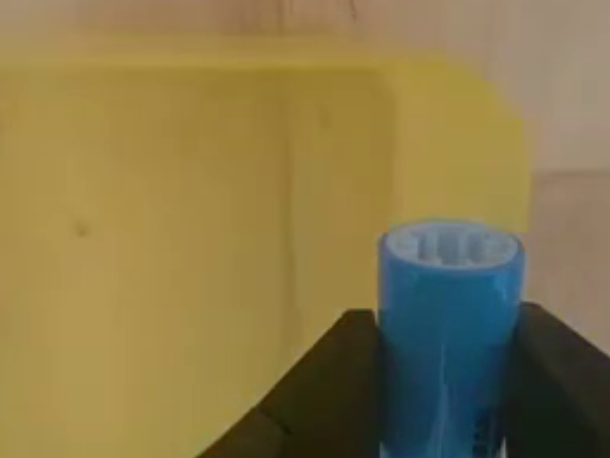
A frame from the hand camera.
(1) What's the range from the camera to the held blue marker located at [447, 395]? A rough figure will do.
Solution: 94mm.
(2) Can you tell how far the surface at [89, 160] is from the camera? A rough figure will do.
Solution: 181mm.
(3) Need to know the nearer one: the surface at [478, 454] or the surface at [250, 350].
Solution: The surface at [478, 454].
(4) Using depth, how far is the held blue marker located at [447, 395] from the yellow tray located at [62, 252]? A rough figure will do.
Solution: 122mm.
(5) How far is the surface at [250, 350] away from the surface at [478, 454]? A rough figure will do.
Solution: 111mm.
